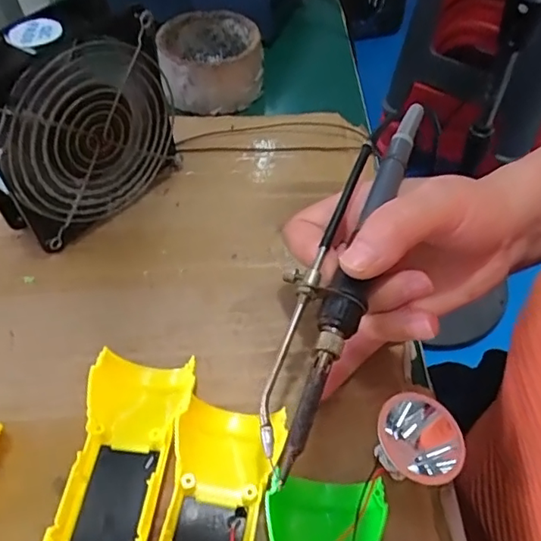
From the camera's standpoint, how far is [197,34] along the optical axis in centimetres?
48.1

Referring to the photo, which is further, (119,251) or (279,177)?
(279,177)

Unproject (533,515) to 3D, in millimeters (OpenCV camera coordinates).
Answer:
(123, 114, 250)

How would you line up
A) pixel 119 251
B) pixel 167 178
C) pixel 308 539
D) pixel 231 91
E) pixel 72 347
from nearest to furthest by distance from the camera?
1. pixel 308 539
2. pixel 72 347
3. pixel 119 251
4. pixel 167 178
5. pixel 231 91

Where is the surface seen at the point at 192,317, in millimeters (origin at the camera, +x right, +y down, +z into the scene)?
(-46, 28, 331)

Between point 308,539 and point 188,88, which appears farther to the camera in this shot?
point 188,88

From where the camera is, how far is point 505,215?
283mm

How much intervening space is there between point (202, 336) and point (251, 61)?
0.796ft

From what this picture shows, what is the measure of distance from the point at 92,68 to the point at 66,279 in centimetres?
13.0

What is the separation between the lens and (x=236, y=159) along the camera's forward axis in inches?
16.70

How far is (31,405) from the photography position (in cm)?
30.4

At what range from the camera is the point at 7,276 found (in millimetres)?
359

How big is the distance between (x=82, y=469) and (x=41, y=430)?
46mm

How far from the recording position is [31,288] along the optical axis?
1.158 ft

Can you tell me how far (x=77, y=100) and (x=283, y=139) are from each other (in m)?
0.165

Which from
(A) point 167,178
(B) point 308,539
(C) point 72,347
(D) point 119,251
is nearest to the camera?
(B) point 308,539

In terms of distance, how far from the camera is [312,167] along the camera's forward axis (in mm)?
418

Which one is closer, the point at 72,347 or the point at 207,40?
the point at 72,347

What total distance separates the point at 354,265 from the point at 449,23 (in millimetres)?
1083

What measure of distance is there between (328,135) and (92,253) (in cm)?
19.9

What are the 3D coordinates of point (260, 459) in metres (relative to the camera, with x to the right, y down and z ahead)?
(-0.005, 0.097, 0.283)

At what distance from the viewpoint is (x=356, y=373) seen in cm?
30.3

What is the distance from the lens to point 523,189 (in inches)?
11.71
